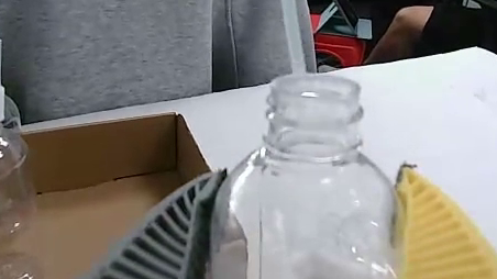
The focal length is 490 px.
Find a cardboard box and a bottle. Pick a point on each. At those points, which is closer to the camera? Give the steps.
Cardboard box: at (101, 175), depth: about 37.6 cm
Bottle: at (304, 249), depth: about 9.6 cm
Comparison: 9.6 < 37.6
Closer: bottle
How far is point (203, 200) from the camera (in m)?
0.103
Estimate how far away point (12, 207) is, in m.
0.280
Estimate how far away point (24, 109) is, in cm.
46.0
